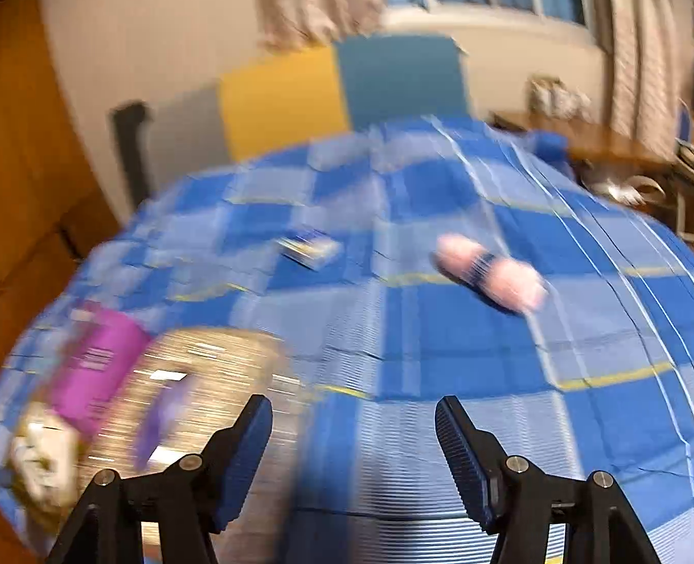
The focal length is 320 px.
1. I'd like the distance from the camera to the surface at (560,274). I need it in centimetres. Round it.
33 centimetres
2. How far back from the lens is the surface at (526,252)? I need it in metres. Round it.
0.37 metres
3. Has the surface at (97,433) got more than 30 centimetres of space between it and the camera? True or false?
false
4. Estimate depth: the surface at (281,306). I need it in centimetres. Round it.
38 centimetres
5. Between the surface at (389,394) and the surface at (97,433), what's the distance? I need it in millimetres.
243 millimetres
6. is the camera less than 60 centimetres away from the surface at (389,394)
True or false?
true
